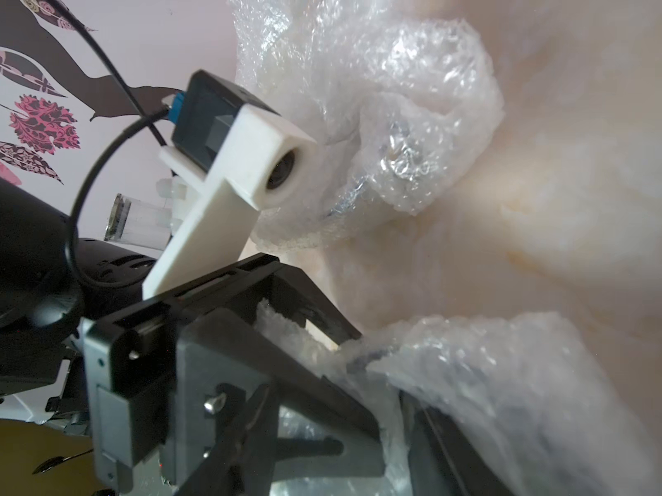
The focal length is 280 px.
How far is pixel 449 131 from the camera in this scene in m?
0.096

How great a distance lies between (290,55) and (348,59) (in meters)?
0.060

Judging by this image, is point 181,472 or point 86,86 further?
point 86,86

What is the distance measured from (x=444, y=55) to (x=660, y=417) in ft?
0.421

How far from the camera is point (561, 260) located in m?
0.110

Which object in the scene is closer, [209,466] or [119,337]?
[209,466]

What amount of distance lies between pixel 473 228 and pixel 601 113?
6.5 centimetres

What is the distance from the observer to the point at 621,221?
9.8 centimetres

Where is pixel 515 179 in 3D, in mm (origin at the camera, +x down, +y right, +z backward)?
(-31, 89, -129)

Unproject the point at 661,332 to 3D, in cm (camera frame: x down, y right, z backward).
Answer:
(2.6, 10.8, -8.7)

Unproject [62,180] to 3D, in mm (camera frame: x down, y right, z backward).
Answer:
(-109, -464, -498)

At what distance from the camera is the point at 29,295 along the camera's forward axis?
12.5 cm

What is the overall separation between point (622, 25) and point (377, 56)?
104mm

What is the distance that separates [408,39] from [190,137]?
8.9 cm

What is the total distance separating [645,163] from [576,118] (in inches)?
1.24

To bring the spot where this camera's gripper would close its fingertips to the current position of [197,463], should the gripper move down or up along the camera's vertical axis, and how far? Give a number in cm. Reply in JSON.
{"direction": "down", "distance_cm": 2.7}

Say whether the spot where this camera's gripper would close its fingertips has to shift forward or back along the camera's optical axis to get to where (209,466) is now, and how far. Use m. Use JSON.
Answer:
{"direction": "back", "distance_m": 0.033}

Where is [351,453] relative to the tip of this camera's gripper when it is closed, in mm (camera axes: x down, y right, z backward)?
(19, 3, -3)

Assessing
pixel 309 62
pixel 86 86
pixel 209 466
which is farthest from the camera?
pixel 86 86

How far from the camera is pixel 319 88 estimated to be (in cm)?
15.5

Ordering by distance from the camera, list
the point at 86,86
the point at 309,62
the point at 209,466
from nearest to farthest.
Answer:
the point at 209,466, the point at 309,62, the point at 86,86

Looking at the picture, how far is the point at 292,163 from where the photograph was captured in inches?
4.41

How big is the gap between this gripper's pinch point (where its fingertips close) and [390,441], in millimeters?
21

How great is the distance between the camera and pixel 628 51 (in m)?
0.105

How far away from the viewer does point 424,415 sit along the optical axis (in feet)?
0.247

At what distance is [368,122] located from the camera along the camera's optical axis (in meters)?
0.117
